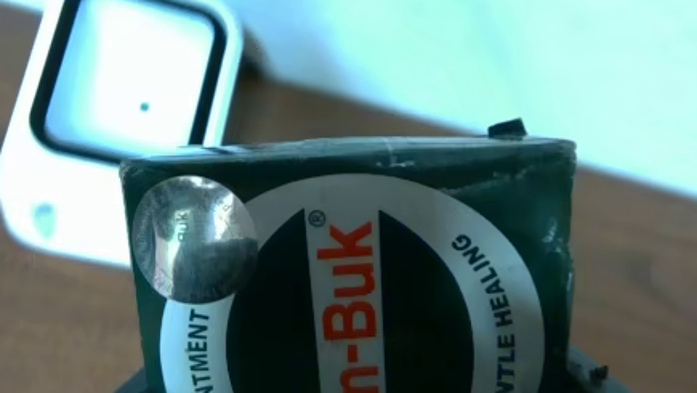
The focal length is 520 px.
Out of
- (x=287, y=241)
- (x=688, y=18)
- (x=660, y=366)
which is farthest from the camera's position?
(x=660, y=366)

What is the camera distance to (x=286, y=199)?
6.9cm

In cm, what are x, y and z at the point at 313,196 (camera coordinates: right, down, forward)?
(-0.5, 0.0, 6.9)

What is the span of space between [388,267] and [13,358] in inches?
9.40

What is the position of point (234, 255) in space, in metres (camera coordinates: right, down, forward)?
(-0.015, 0.008, 0.069)

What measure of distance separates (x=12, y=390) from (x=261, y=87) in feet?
0.729

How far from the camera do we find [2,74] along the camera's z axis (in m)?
0.296

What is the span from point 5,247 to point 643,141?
0.414 meters

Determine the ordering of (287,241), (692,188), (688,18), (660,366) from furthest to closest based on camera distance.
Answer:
(692,188) → (660,366) → (688,18) → (287,241)

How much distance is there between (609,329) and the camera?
35.2 cm

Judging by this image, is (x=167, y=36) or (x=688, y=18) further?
(x=688, y=18)

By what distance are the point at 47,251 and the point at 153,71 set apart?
0.357ft

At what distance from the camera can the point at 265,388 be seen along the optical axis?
0.237 feet

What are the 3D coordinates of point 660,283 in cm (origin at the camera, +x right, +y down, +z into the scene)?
(23.1, 6.4, 38.6)

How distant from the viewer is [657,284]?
15.13 inches

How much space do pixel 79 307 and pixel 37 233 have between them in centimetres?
4.2

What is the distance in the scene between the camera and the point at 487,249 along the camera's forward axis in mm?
71

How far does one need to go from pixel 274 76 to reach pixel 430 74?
10.5 cm

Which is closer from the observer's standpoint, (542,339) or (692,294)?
(542,339)

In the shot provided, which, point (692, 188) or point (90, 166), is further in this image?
point (692, 188)

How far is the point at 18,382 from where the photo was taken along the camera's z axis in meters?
0.232

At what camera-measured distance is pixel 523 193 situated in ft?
0.233

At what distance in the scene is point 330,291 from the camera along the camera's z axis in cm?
7.1
